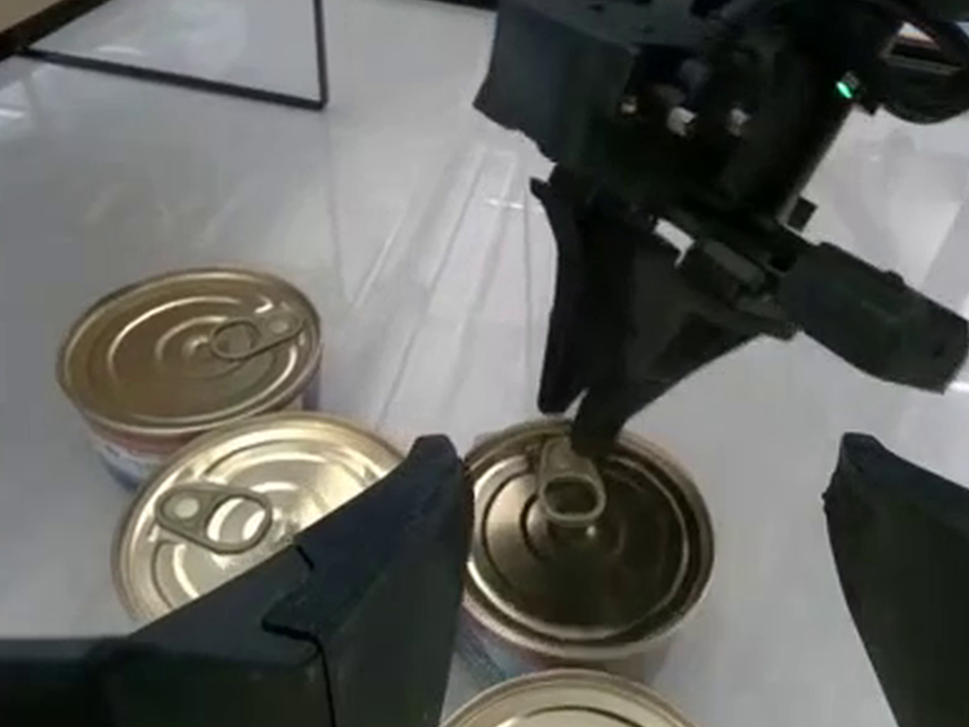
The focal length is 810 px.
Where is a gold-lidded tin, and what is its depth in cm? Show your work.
Position in the image: (191, 356)
Edges: (80, 409), (312, 305)
Span in the image = sqrt((312 - 80)^2 + (409 - 305)^2) = 254 px
Physical span: about 8.3 cm
Distance = focal length * physical span / span in the image = 810 * 8.3 / 254 = 26.5 cm
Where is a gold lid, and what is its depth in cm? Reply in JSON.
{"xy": [590, 565], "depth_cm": 24.1}
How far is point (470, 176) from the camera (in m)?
0.47
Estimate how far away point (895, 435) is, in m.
0.36
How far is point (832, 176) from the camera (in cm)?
53.3
